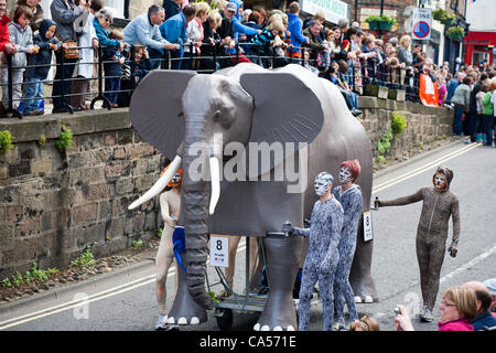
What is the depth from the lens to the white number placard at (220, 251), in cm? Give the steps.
Opposite edges: (219, 235), (218, 267)
Actual size across the view ≈ 34.0 cm
Apparent size = √((219 − 218)² + (267 − 235)²) = 32 px
Focal length ≈ 940 px
Distance = focal length × actual size ÷ apparent size = 940 × 34.0 ÷ 32 = 998.8 cm
